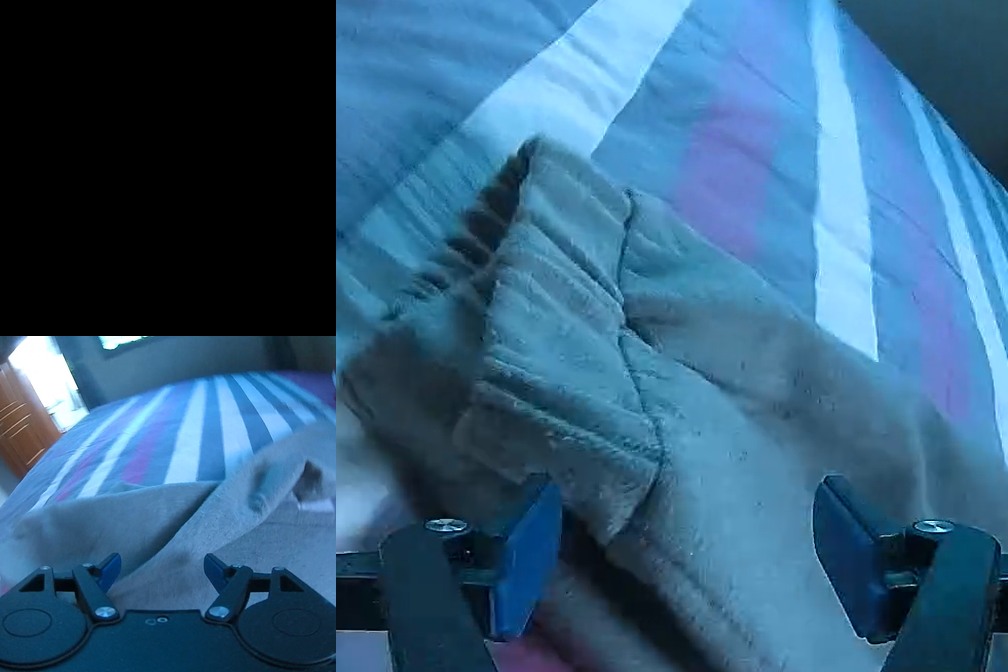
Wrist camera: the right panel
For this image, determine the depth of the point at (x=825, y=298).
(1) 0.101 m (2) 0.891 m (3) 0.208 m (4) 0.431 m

4

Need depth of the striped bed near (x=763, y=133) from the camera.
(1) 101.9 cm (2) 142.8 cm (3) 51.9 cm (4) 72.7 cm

3

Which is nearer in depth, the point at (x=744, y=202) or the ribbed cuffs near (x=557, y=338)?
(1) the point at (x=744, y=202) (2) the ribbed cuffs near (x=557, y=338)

2

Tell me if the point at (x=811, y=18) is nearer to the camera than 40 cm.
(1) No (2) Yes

1

